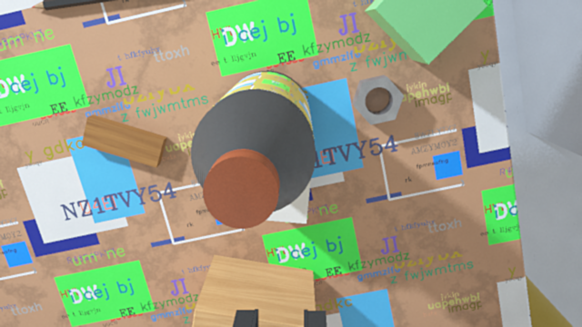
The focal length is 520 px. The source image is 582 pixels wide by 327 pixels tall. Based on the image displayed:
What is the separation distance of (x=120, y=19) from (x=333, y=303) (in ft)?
0.93

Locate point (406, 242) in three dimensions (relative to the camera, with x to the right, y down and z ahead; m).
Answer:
(0.095, 0.065, 0.430)

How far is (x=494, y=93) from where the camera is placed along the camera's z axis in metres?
0.40

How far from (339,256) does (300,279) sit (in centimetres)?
4.0

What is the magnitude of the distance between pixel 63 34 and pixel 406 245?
31.5 cm

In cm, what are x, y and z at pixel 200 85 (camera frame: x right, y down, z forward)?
(-6.9, -5.9, 39.9)

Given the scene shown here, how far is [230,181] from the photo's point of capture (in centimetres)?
20.5

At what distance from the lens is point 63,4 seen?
378mm

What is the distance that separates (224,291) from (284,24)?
0.20 meters

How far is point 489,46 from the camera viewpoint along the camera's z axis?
38.9 cm

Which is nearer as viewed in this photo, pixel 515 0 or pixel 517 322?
pixel 517 322

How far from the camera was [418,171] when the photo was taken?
414mm

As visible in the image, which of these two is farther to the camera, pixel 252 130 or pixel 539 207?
pixel 539 207

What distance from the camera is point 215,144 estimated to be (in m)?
0.24

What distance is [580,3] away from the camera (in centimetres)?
87.9

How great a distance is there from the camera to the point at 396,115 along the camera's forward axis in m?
0.40

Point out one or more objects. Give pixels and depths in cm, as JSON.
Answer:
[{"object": "block", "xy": [254, 291], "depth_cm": 38.7}, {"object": "nut", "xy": [390, 106], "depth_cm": 38.7}, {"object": "bottle", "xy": [264, 132], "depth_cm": 23.6}]

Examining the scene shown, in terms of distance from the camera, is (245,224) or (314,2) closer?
(245,224)
